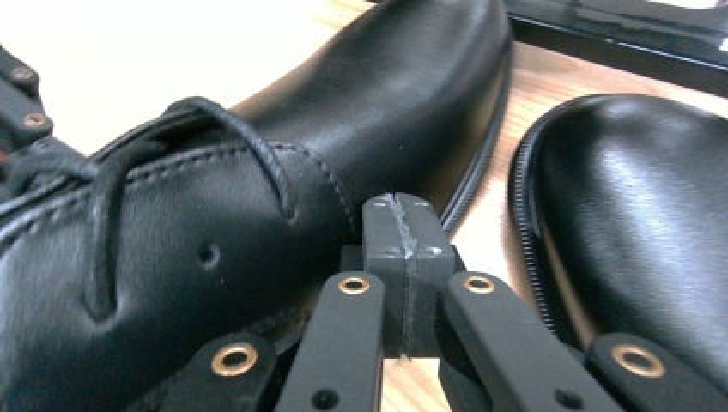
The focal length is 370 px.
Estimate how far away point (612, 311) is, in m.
0.093
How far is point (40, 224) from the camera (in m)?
0.077
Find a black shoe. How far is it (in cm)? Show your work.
Pixel: (172, 237)
Endpoints: (209, 102), (300, 320)
Span in the image = sqrt((300 - 209)^2 + (320 - 102)^2) = 236 px
True span: about 5.5 cm
Depth = focal length * true span / span in the image = 370 * 5.5 / 236 = 8.6 cm
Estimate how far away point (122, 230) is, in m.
0.082
